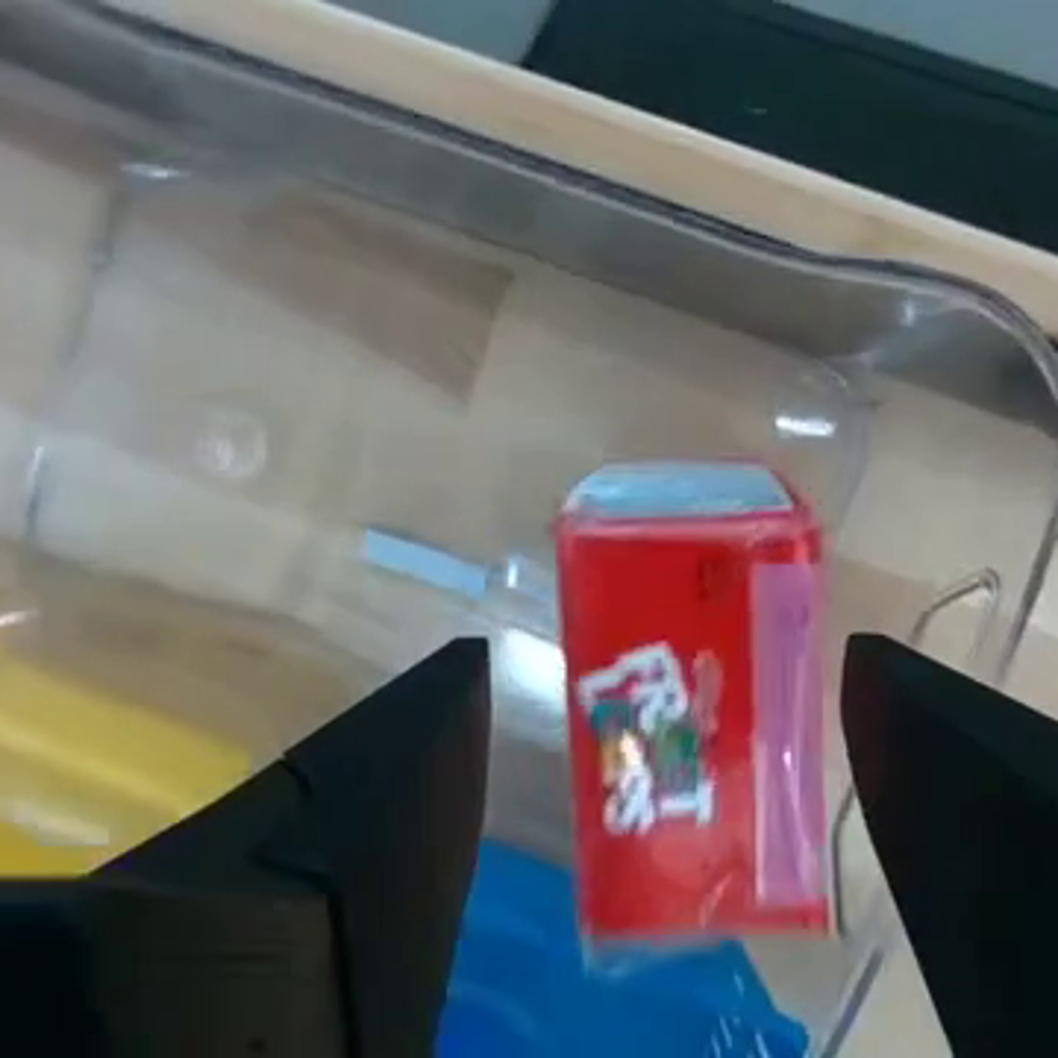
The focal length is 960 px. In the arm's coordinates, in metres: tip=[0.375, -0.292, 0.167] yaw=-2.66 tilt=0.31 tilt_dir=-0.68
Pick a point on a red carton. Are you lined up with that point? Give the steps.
Red carton: pixel (683, 533)
Where the gripper would land: (694, 635)
Gap right in the picture ~ -0.001 m
Gap up in the picture ~ 0.015 m
Picture right, in the arm's axes = (cos(yaw), sin(yaw)) = (cos(-2.66), sin(-2.66)) = (-0.886, -0.463)
Picture up, in the arm's axes = (-sin(yaw), cos(yaw)) = (0.463, -0.886)
Move = gap right * picture right + gap up * picture up = -0.001 * (-0.886, -0.463) + 0.015 * (0.463, -0.886) = (0.008, -0.013) m
Target = tip + move = (0.375, -0.292) + (0.008, -0.013) = (0.383, -0.305) m
Distance to move = sqrt(0.008**2 + (-0.013)**2) = 0.015 m
Lined up (within 0.02 m)? 0.015 < 0.02, so yes
